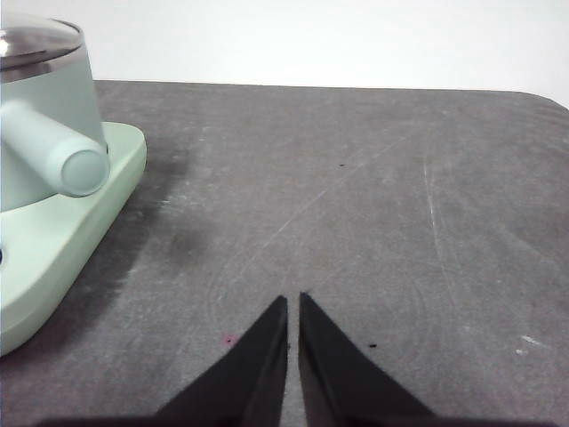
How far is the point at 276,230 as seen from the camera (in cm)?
34.7

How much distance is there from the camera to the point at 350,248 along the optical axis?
33.1 cm

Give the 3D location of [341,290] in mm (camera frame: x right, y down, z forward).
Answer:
(36, 57, 291)

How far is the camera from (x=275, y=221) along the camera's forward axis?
14.12 inches

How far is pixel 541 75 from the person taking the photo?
0.687 meters

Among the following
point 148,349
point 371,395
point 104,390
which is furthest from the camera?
point 148,349

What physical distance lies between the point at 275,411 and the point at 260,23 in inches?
25.41

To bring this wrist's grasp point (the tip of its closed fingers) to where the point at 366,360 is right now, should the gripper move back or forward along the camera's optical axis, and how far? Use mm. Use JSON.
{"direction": "back", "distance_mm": 39}

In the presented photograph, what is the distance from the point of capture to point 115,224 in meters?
0.344

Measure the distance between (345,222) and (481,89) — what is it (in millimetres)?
499

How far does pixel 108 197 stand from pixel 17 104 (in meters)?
0.082

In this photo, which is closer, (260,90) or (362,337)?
(362,337)

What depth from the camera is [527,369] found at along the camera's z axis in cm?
24.3

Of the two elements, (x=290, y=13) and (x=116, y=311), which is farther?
(x=290, y=13)

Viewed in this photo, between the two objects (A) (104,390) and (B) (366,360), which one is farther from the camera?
(A) (104,390)

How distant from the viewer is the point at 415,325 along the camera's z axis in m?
0.268

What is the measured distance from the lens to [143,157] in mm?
359

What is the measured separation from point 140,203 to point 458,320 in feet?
0.931

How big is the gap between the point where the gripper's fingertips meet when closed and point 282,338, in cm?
2.5

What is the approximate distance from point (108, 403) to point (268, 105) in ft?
1.572

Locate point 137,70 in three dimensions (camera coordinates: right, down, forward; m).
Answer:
(-0.258, -0.237, 0.673)

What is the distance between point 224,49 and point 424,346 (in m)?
0.569

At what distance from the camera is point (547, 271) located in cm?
31.8

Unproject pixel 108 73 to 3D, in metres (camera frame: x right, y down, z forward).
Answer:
(-0.305, -0.232, 0.674)

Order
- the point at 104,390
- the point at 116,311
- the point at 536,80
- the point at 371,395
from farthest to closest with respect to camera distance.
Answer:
the point at 536,80 → the point at 116,311 → the point at 104,390 → the point at 371,395

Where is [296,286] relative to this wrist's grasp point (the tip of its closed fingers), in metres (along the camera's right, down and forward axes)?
(0.003, 0.024, 0.169)

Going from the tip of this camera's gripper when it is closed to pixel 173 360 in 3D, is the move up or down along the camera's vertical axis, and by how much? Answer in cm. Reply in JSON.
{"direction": "down", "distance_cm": 5.8}
